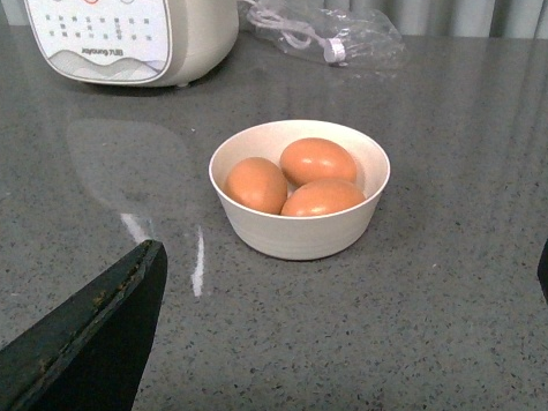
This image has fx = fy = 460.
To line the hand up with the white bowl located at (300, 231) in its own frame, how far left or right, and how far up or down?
12 millimetres to the left, 101 millimetres down
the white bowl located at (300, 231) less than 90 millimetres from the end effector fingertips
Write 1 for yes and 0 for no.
0
